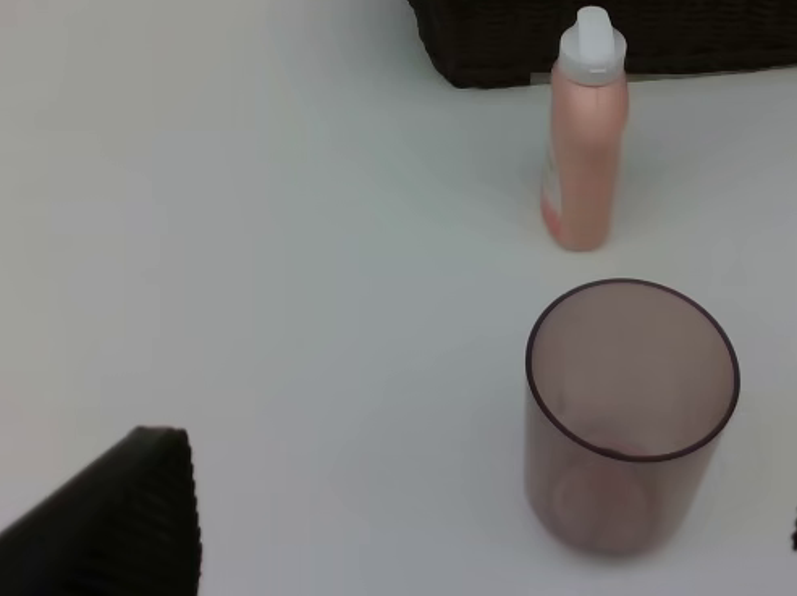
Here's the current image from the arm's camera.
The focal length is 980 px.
The cup at pixel <632, 369> or the pink bottle at pixel <589, 83>: which one is nearer the fingertips?
A: the cup B: the pink bottle
Answer: A: the cup
